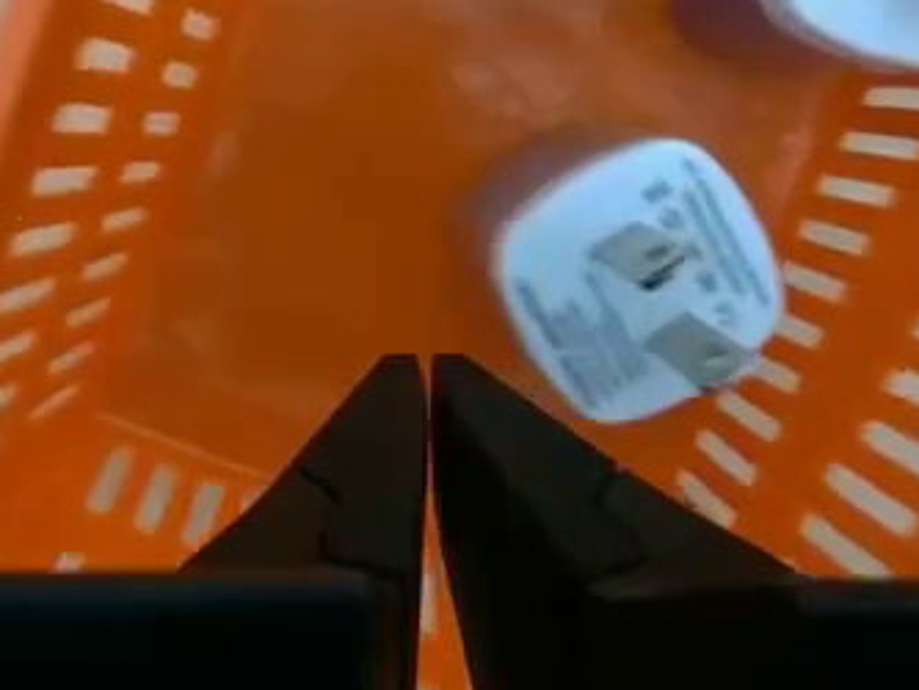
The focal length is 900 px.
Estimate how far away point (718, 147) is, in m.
0.14
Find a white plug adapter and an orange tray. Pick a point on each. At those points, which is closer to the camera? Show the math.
White plug adapter: pixel (627, 249), depth ≈ 10.4 cm
Orange tray: pixel (266, 78), depth ≈ 13.4 cm
Compare the depths: 10.4 < 13.4
Closer: white plug adapter
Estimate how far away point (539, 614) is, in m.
0.07
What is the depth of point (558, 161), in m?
0.12
